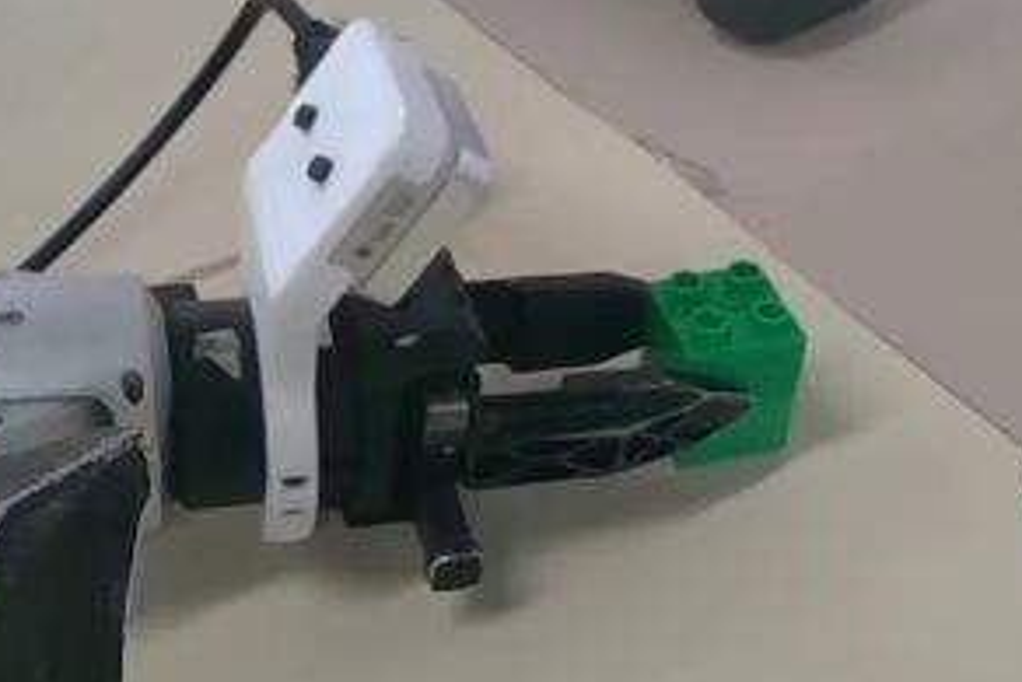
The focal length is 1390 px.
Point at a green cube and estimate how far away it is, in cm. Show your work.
Position in the image: (726, 323)
Edge pixels: (675, 370), (803, 347)
Size in pixels = sqrt((803 - 675)^2 + (370 - 347)^2) = 130 px
Actual size ≈ 3.1 cm
Depth = focal length * actual size / size in pixels = 1390 * 3.1 / 130 = 33.1 cm
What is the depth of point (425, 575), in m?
0.302
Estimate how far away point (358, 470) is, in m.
0.303
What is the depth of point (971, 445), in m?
0.360
